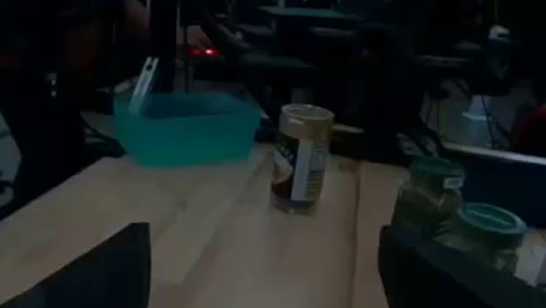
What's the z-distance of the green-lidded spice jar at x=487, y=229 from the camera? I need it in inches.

I'd say 12.3 in.

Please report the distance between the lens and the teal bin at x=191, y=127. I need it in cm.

Roughly 64.1 cm from the viewpoint.

